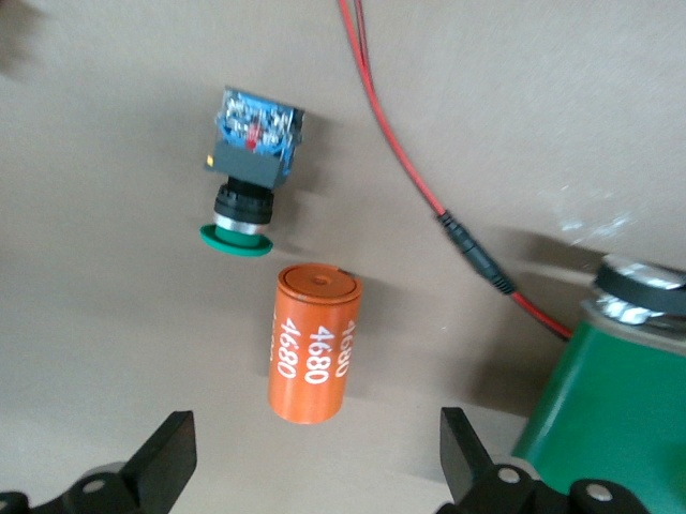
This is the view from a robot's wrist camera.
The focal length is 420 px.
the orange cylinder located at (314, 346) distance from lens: 216 millimetres
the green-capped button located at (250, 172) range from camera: 200 millimetres
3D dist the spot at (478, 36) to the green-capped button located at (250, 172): 125 millimetres
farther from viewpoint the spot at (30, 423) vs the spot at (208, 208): the spot at (30, 423)
